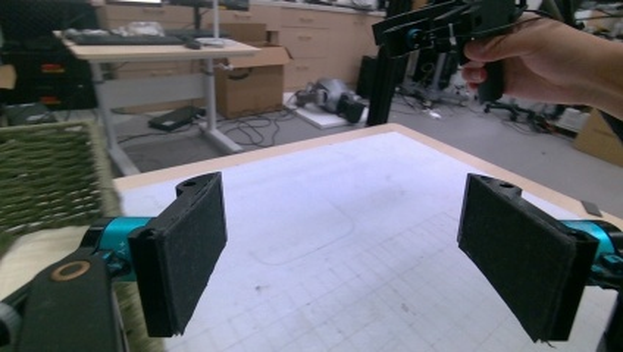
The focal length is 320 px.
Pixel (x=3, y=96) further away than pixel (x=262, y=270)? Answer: yep
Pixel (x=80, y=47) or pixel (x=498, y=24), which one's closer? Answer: pixel (x=498, y=24)
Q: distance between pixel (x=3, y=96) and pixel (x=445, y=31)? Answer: 117.7 in
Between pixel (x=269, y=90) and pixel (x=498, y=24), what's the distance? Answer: 98.5 in
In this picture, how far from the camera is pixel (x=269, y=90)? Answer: 104.4 in
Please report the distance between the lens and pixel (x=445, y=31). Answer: 11.4 in
